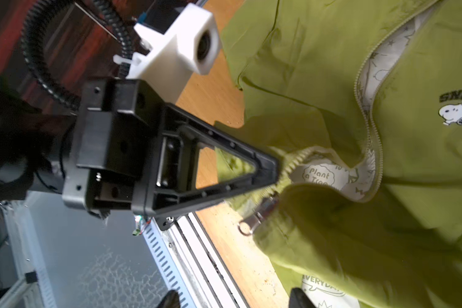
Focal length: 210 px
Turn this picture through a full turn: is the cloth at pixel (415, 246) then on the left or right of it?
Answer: Right.
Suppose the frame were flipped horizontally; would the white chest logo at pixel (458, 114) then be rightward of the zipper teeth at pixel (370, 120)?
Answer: No.
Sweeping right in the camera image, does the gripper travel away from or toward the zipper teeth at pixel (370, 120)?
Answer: Toward.
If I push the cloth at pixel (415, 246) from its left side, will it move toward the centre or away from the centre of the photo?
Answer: Away from the centre.
